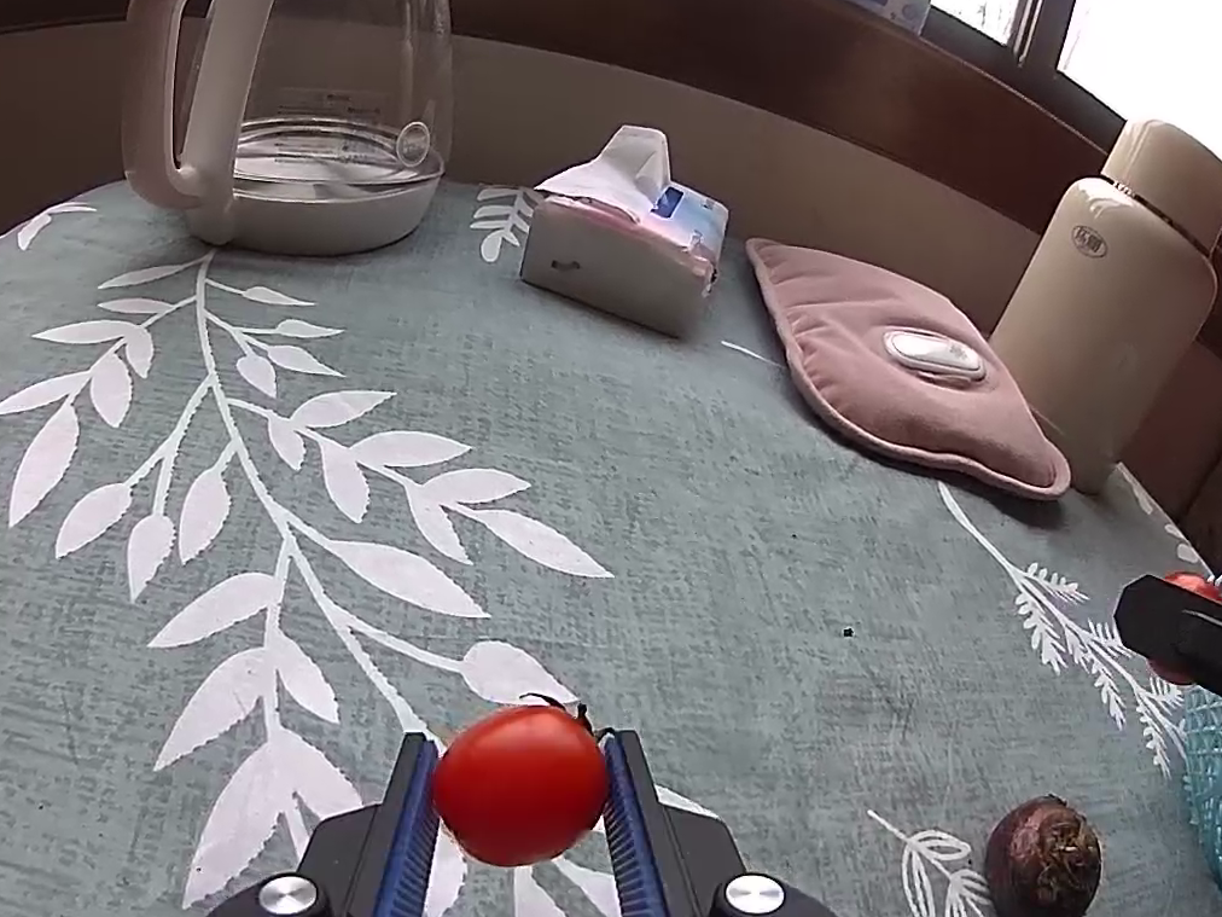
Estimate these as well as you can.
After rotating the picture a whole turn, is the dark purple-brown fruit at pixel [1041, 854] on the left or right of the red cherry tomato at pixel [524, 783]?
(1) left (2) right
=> 2
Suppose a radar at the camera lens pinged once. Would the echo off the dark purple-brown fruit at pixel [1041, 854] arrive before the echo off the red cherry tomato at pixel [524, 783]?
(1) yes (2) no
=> 2
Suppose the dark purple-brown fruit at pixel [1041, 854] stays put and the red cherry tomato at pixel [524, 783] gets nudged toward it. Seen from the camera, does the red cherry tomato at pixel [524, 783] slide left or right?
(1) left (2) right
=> 2
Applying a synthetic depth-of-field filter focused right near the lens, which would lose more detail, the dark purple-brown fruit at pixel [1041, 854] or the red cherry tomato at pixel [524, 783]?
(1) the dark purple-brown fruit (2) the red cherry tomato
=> 1
